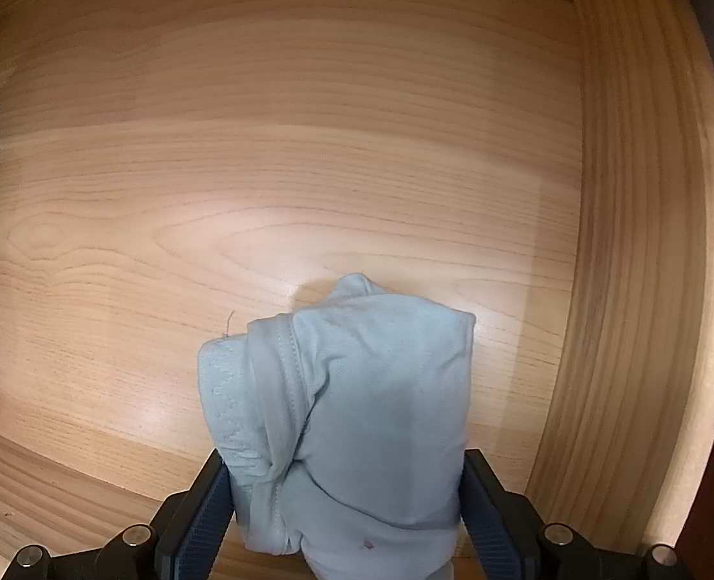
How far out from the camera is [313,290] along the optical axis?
0.428ft

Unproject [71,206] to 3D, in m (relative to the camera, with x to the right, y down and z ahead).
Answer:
(-0.117, -0.040, 0.132)

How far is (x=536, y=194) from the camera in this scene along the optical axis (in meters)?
0.134

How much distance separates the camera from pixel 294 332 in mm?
88

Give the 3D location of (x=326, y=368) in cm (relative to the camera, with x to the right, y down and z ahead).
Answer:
(-0.7, 1.7, 8.7)

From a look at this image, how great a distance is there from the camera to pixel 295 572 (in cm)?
10.4

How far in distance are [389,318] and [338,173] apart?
66mm

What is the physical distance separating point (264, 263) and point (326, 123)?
0.055 meters

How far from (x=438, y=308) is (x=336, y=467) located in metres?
0.044

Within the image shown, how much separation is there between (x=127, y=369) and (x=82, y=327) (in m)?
0.028

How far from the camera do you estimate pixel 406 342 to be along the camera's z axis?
0.287 ft

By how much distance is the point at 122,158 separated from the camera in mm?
133

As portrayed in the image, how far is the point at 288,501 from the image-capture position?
0.085m

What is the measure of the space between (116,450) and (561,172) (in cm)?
20.4

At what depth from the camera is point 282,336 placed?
3.43 inches

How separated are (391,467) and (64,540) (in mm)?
121

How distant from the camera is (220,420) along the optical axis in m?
0.085

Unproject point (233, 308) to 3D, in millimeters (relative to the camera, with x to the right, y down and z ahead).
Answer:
(-42, 5, 130)

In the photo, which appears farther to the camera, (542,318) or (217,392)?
(542,318)

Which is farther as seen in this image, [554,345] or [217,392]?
[554,345]

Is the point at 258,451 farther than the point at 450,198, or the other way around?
the point at 450,198
